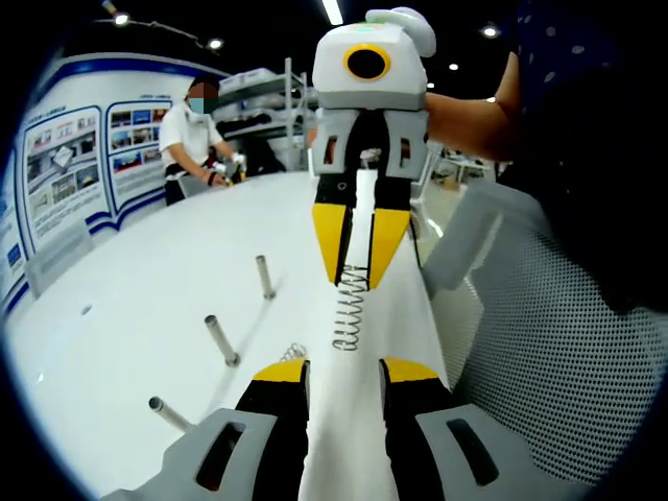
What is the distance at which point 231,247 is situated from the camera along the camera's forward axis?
41.1 cm

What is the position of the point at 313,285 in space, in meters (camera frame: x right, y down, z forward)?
(-0.035, 0.040, 0.296)

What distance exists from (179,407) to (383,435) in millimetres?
177

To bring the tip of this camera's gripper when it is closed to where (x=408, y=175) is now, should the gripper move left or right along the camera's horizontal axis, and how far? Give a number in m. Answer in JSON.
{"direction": "right", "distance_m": 0.038}

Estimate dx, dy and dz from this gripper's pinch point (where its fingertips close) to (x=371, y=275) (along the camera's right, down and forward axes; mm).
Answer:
(14, -48, 7)

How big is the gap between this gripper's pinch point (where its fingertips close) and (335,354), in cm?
8.7

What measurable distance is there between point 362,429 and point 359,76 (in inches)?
9.47

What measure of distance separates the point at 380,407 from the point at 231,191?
1178mm

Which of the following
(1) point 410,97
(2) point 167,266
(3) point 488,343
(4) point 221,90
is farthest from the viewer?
(4) point 221,90

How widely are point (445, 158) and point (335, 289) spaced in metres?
5.486

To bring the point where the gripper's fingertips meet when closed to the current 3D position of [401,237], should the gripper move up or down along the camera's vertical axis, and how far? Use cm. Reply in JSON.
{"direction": "up", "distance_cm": 6.9}

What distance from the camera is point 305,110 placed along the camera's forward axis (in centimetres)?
218.3

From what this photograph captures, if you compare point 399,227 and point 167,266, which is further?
point 167,266

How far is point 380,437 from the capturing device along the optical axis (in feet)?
0.394

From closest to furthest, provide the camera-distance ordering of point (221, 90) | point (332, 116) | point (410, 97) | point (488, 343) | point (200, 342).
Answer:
point (410, 97) < point (332, 116) < point (488, 343) < point (200, 342) < point (221, 90)

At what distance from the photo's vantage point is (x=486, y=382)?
0.145m

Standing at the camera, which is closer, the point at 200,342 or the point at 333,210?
the point at 333,210

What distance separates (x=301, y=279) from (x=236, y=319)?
10.9cm

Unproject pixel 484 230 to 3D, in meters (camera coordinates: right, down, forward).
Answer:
(0.174, -0.031, 0.223)

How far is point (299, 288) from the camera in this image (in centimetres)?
29.0

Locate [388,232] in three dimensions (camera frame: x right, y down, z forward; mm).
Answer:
(27, -13, 120)

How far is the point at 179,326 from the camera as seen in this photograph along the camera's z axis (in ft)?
0.703

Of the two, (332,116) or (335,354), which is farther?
(335,354)

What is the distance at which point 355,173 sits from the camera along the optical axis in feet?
0.468

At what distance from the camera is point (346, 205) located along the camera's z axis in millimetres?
128

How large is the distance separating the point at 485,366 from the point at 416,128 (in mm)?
213

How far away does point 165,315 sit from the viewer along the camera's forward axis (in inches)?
8.92
